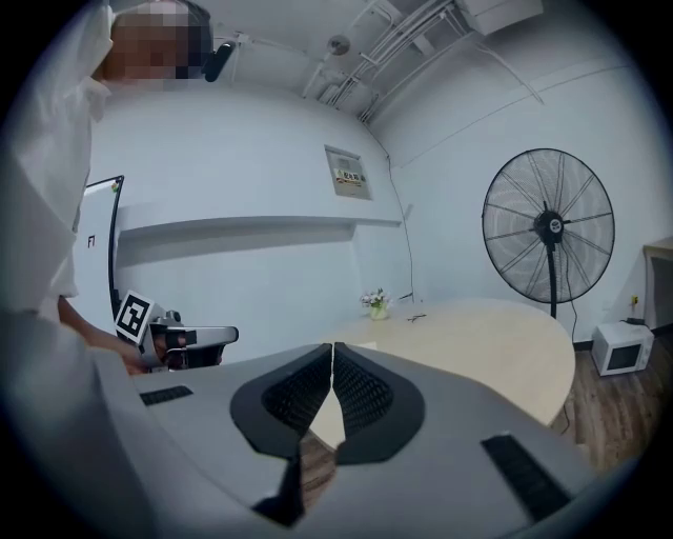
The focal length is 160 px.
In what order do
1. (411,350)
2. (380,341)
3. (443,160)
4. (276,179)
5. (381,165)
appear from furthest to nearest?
(381,165), (443,160), (276,179), (380,341), (411,350)

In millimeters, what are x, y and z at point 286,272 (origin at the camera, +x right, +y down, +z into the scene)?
(-358, 46, 1093)

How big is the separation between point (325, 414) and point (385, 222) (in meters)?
1.60

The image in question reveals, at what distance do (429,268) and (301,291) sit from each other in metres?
1.36

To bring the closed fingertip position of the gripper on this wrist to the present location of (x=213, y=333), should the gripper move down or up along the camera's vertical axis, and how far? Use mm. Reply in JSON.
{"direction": "down", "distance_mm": 49}

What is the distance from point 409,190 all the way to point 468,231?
788 mm

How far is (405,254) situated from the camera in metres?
1.69

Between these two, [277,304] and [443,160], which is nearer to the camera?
[277,304]

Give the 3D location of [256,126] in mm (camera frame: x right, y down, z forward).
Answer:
(-647, -1103, 949)

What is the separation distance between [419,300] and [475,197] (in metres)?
1.23

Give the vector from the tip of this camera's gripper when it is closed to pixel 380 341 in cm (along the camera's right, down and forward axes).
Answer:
(17.8, 25.2, 48.8)

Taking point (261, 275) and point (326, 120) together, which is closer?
point (261, 275)

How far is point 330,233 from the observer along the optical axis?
1352 millimetres

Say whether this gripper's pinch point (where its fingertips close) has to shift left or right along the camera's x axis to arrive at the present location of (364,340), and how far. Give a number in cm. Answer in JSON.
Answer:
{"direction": "right", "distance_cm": 12.1}

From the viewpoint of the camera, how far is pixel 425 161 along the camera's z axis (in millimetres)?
1408

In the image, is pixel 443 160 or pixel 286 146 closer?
pixel 286 146

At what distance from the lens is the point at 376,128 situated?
177.1cm

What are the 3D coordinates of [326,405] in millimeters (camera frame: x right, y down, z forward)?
(-25, 320, 295)

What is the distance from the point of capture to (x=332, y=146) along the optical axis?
1.34 meters

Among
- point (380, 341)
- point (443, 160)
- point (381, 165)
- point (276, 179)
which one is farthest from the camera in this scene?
point (381, 165)

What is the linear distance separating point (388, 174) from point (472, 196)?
993 mm

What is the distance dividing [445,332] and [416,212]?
146.2 cm

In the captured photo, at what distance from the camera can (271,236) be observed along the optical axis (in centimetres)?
107.6

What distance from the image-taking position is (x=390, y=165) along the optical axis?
1758 mm

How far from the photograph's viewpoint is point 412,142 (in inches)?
57.38

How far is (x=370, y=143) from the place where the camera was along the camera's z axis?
1705 mm

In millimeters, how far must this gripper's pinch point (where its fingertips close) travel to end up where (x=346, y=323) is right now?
884
